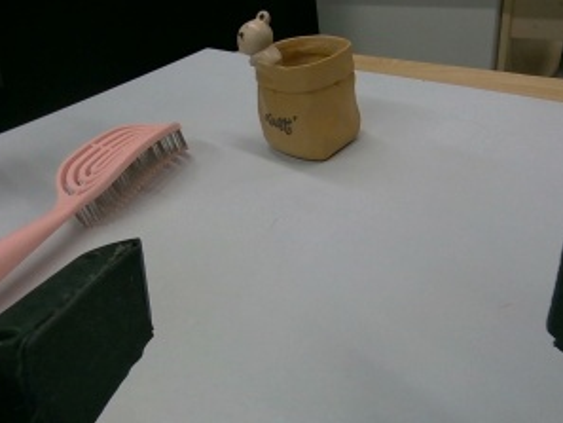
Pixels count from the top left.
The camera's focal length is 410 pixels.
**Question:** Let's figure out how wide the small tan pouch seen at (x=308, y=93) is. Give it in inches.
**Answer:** 2.9 in

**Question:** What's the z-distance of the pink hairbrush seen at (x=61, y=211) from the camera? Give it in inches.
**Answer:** 11.5 in

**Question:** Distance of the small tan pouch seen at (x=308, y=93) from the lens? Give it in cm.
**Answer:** 29.3 cm

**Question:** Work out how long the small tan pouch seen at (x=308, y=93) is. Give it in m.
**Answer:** 0.106 m

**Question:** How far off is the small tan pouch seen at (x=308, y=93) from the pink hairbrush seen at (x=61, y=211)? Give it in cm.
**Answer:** 19.5 cm

